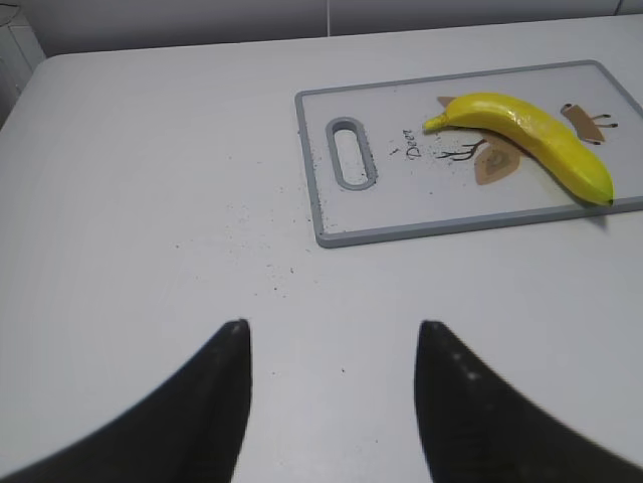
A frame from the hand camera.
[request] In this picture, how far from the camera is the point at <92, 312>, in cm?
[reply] Approximately 39.7 cm
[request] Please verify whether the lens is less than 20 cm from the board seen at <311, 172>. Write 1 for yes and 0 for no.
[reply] 0
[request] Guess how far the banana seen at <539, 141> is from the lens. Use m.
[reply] Approximately 0.466 m
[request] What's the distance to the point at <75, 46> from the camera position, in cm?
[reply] Approximately 67.5 cm
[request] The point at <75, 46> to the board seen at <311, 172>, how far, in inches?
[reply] Approximately 16.6 in
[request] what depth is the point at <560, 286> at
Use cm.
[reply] Approximately 39.9 cm
